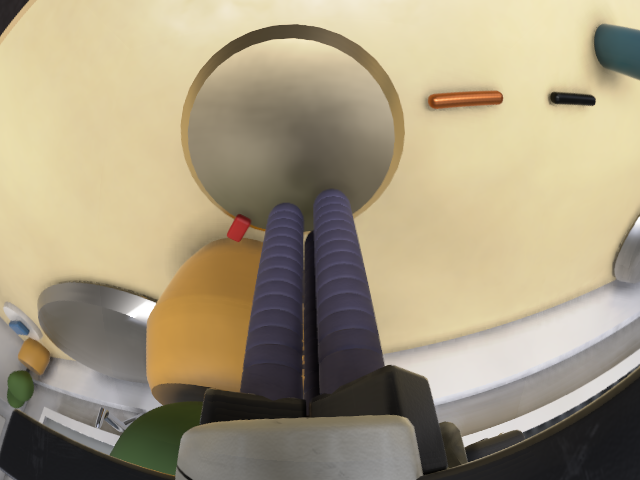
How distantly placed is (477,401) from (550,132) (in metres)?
0.498

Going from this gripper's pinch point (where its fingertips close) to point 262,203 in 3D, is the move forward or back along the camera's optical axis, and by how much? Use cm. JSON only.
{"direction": "forward", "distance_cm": 2.1}

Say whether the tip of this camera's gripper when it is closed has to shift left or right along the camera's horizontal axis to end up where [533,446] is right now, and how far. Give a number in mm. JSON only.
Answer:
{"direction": "right", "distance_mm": 29}

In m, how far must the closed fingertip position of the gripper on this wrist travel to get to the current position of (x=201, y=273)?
0.183

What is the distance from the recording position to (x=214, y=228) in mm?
340

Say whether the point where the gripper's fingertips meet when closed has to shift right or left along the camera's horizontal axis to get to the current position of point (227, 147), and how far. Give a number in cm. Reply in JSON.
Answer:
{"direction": "left", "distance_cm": 4.6}

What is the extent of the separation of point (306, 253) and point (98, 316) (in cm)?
49.7

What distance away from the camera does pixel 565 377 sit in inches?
15.64

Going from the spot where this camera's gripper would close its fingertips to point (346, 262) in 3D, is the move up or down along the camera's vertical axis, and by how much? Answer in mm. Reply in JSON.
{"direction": "down", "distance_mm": 19}

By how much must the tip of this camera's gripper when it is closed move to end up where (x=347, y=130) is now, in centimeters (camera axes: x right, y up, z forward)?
(1.8, 4.3, -0.4)

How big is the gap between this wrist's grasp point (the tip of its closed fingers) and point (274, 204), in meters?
0.033

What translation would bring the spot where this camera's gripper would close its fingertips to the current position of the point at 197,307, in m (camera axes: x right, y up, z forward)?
(-0.107, -0.073, 0.094)

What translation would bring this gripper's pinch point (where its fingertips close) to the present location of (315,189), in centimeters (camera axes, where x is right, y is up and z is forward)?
(0.1, 1.6, 1.7)

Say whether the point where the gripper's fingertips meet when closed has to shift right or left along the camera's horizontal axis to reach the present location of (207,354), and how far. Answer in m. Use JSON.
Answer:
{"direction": "left", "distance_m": 0.091}

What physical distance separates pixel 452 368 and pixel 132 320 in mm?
598

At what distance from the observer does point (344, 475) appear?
0.029m

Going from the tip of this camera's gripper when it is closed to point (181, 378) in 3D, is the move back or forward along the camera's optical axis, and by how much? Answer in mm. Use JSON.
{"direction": "forward", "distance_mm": 61}

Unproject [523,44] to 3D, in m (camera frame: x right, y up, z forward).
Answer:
(0.221, 0.212, 0.197)

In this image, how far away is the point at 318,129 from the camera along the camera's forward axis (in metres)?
0.136

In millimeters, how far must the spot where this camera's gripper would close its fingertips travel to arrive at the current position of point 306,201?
24
